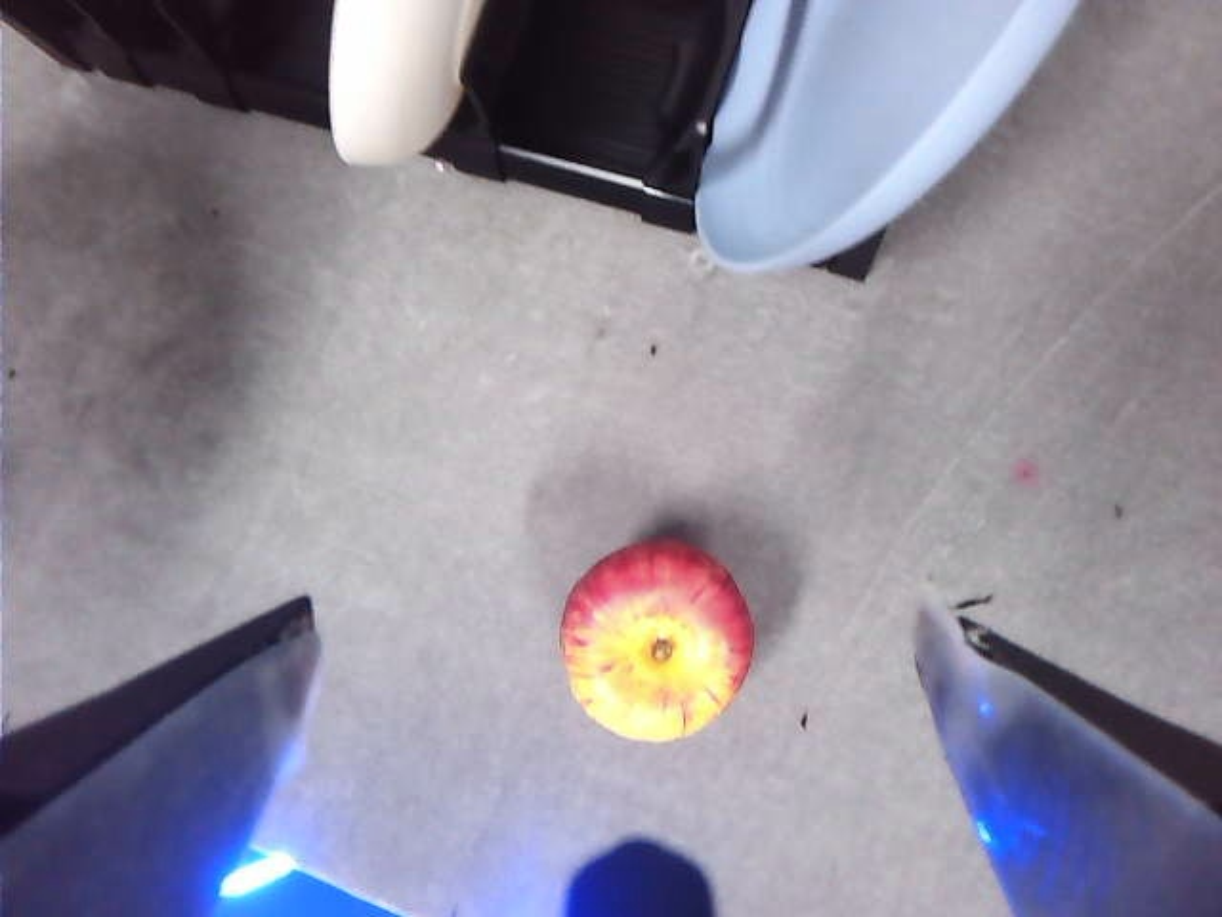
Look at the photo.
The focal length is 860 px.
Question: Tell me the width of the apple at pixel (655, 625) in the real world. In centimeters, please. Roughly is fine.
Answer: Side to side, the width of the apple at pixel (655, 625) is about 7 centimeters.

